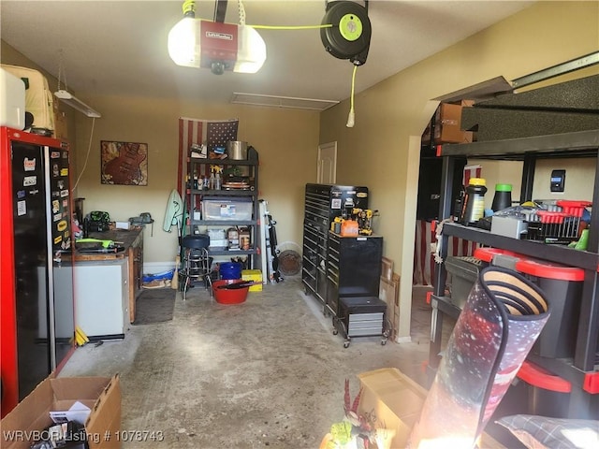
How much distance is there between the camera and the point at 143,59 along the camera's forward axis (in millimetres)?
3416

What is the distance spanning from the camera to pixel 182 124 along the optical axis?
5414 millimetres

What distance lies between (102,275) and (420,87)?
3146 millimetres

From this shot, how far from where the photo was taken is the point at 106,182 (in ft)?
17.5

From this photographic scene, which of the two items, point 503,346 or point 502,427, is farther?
point 502,427

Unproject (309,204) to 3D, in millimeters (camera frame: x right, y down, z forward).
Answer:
(126, -258, 4957)

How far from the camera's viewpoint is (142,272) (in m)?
5.41

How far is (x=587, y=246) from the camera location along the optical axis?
1.25 metres

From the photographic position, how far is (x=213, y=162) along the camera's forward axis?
5055 millimetres

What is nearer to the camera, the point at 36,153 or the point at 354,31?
the point at 354,31

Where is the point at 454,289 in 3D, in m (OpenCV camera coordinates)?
(0.74, 0.31, 1.85)

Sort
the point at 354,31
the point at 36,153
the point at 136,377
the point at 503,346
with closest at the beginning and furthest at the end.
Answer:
the point at 503,346 < the point at 354,31 < the point at 36,153 < the point at 136,377

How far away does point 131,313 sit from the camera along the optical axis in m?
3.93

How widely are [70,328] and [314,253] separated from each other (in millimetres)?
2673

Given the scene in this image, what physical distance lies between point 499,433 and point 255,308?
128 inches

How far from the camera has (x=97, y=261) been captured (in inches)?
132

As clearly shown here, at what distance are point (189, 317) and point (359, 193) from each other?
2266 mm

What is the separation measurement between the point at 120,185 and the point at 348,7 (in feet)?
14.4

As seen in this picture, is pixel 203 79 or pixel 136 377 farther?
pixel 203 79

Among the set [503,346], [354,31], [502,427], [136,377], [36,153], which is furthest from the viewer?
[136,377]

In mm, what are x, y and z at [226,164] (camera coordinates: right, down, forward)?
(-991, -814, 5211)

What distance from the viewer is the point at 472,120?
1949 millimetres

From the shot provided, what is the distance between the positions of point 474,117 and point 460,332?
4.27 feet
